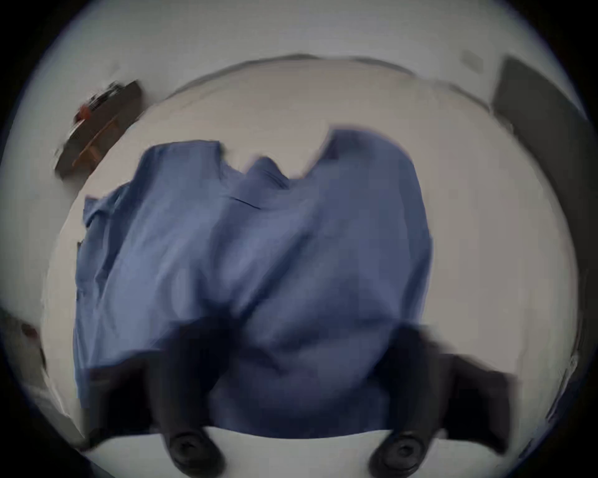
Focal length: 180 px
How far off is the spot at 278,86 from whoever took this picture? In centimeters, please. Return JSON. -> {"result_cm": 22.1}
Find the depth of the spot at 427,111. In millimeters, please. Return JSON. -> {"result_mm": 174}
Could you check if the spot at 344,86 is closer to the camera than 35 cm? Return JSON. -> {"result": true}
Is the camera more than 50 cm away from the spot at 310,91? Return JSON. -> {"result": false}
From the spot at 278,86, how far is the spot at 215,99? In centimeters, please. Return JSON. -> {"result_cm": 12.3}
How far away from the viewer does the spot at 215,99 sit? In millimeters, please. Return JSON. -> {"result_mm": 238}
